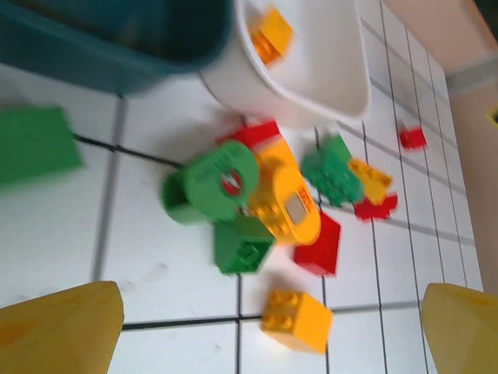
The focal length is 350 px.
- If someone wants the gripper to back off from the green lego brick @ column 34, row 145, which way, right or left, should they move it in the camera's view?
- right
- After mirroring the image left-to-right, on which side of the gripper, left or right, would the green lego brick @ column 34, row 145 sit?
- right
